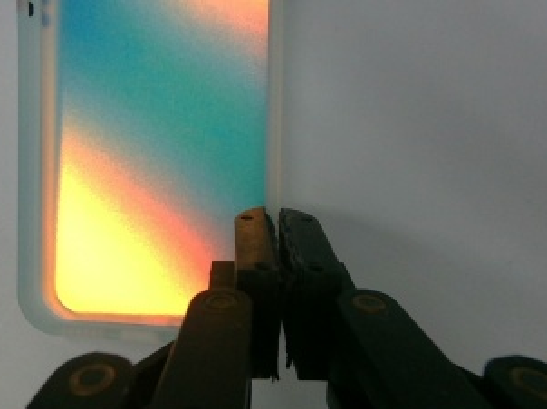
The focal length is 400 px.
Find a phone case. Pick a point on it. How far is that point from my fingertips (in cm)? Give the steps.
Where the fingertips would meet: pixel (271, 239), depth ≈ 11.2 cm
Phone case: pixel (149, 149), depth ≈ 11.4 cm
Ahead = object depth − fingertip depth = 11.4 − 11.2 = 0.2 cm
Right of the fingertips ≈ -3.5 cm
Down from the fingertips ≈ -2.6 cm
Total distance = √(ahead² + right² + down²) = √(0.2² + (-3.5)² + (-2.6)²) = 4.4 cm
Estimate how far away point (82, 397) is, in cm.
5.0
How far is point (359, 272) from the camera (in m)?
0.108
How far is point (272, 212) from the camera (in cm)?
10.7
